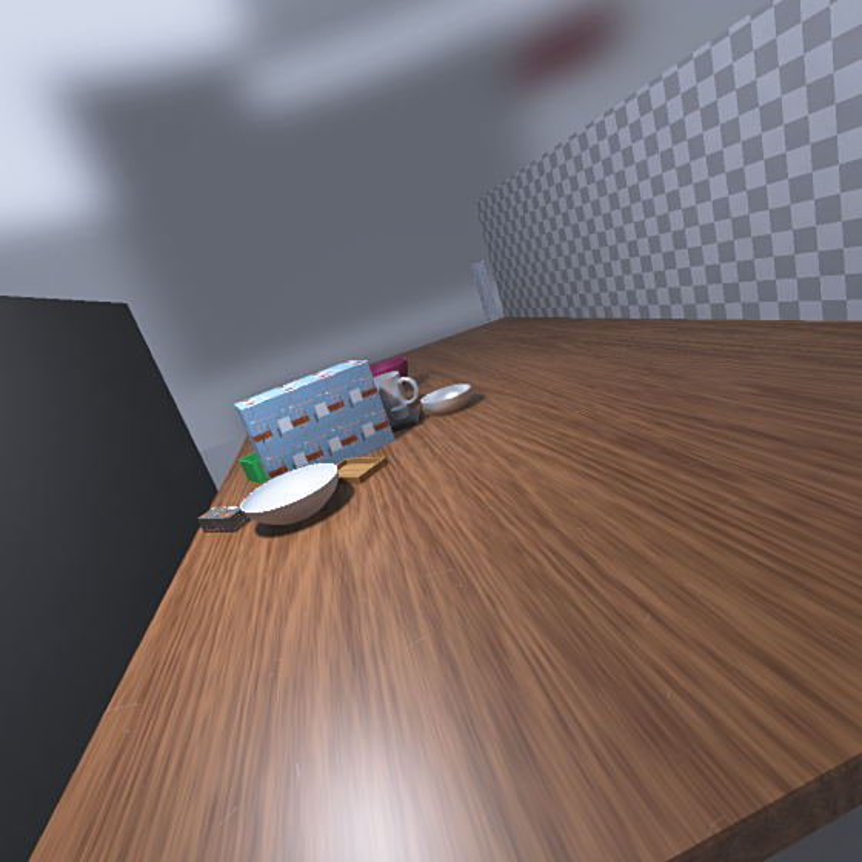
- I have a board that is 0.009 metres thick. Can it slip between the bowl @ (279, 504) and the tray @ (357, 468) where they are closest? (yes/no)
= yes
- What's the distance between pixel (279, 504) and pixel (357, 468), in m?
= 0.130
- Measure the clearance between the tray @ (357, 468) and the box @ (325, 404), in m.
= 0.010
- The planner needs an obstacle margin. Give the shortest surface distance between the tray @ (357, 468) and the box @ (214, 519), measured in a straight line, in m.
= 0.114
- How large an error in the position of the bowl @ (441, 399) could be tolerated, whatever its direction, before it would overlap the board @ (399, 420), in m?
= 0.013
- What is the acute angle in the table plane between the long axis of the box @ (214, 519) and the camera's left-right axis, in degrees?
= 28
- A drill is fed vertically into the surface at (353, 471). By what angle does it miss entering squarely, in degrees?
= 4
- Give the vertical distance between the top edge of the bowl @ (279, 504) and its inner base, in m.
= 0.037
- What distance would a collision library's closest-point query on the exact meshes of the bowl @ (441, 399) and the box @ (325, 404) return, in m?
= 0.088
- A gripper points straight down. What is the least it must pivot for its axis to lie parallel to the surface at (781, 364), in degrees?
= 90
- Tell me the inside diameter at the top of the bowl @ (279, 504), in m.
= 0.135
